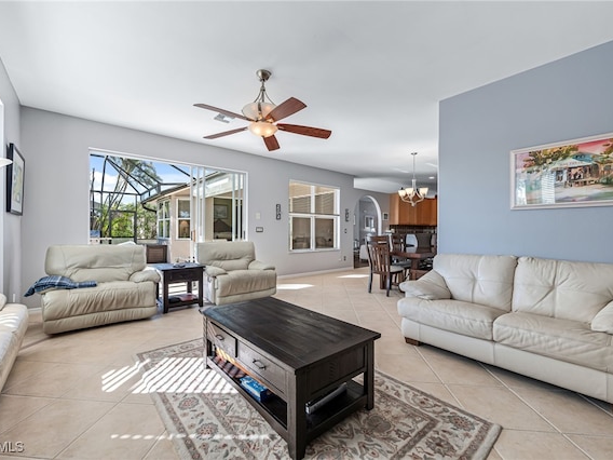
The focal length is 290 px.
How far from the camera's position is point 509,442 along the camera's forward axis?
157 cm

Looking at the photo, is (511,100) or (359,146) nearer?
(511,100)

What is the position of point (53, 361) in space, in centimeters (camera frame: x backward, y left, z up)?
(-232, 213, -110)

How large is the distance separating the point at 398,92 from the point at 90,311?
13.8ft

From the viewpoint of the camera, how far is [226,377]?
76.5 inches

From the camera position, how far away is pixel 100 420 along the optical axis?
5.33 feet

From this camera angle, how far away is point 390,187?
10017 millimetres

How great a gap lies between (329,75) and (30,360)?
3753 mm

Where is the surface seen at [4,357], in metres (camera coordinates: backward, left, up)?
(-1.66, 1.83, -0.77)

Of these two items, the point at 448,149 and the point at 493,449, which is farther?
the point at 448,149

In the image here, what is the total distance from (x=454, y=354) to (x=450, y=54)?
270 cm

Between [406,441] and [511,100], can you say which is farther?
[511,100]

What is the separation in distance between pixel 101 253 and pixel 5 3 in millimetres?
2560

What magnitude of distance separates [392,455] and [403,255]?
3728mm

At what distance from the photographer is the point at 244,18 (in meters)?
2.10

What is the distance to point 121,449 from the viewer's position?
4.65 ft

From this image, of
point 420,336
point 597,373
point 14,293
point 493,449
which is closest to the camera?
point 493,449

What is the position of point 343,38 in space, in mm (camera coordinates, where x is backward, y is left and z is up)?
(-2357, -299, 1567)

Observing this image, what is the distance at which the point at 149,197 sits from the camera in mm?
7044

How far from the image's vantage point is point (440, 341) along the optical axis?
2.59 metres

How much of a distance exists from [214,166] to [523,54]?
4582mm

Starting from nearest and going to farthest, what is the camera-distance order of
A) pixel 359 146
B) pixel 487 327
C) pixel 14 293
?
pixel 487 327, pixel 14 293, pixel 359 146

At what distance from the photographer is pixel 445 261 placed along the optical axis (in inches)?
125
